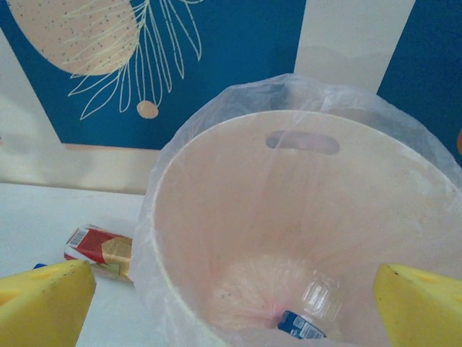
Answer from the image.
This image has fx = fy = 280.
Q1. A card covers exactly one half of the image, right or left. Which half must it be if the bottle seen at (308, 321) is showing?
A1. Left.

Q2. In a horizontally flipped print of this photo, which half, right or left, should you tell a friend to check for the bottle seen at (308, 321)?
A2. Left.

